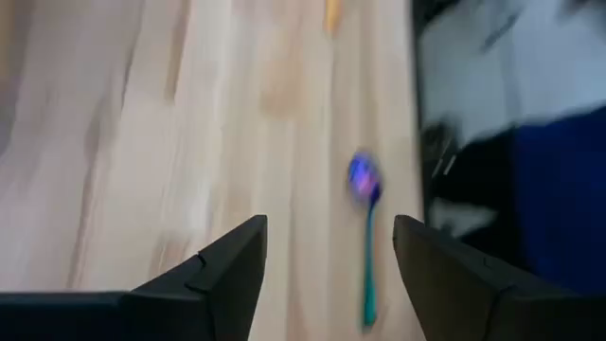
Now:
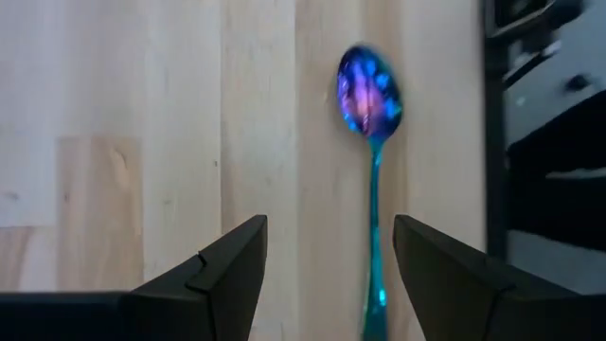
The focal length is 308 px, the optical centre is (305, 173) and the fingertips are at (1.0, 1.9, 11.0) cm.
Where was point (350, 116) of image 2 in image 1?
[354, 192]
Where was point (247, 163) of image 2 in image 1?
[303, 218]
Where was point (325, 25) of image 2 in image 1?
[342, 142]
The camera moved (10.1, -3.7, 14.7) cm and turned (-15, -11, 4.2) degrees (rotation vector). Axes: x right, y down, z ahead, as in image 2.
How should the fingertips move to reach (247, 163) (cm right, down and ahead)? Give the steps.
Match in image 1: (303, 218)
Lens distortion: small
Without the rotation = (303, 218) rotated by (15, 11, -4.2) degrees = (363, 135)
Disparity in x = 363 − 247 = 116 px
Pixels from centre = 363 − 305 = 58 px
Depth = (focal length × move right − pixels from centre × move ahead) ÷ disparity = (308 × 10.1 − 58 × 14.7) ÷ 116 = (3110.8 − 852.6) ÷ 116 = 2258.2 ÷ 116 = 19.5 cm
Right of the camera = (x − centre x) × depth ÷ focal length = (247 − 305) × 19.5 ÷ 308 = -3.7 cm
Down from the camera = (y − centre y) × depth ÷ focal length = (163 − 173) × 19.5 ÷ 308 = -0.6 cm
From the fingertips = (right, down, depth) − fingertips = (-3.7, -0.6, 19.5) − (1.0, 1.9, 11.0) = (-4.7, -2.5, 8.5) cm
Between the fingers? no
